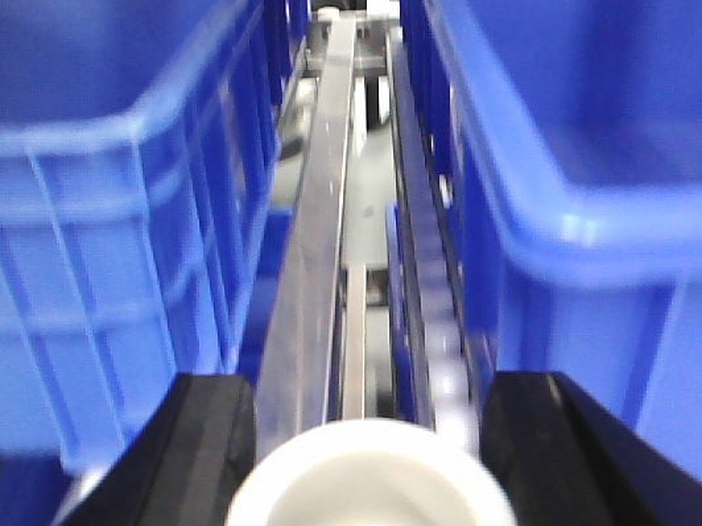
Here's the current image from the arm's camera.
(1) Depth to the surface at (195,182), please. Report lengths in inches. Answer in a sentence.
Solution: The camera is separated from the surface at (195,182) by 11.7 in.
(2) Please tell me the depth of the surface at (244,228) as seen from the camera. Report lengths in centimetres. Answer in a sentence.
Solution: Seen from the camera, the surface at (244,228) lies at a depth of 39.3 cm.
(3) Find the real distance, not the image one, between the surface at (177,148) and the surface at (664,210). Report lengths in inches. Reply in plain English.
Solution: Straight-line distance, the surface at (177,148) to the surface at (664,210): 7.3 in.
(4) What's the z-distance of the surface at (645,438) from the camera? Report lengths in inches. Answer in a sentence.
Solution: In camera coordinates, the surface at (645,438) has a depth of 8.8 in.
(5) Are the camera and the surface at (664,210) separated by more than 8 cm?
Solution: yes
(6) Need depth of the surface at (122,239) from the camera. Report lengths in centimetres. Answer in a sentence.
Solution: From where the picture was taken, the surface at (122,239) is about 25.2 cm away.
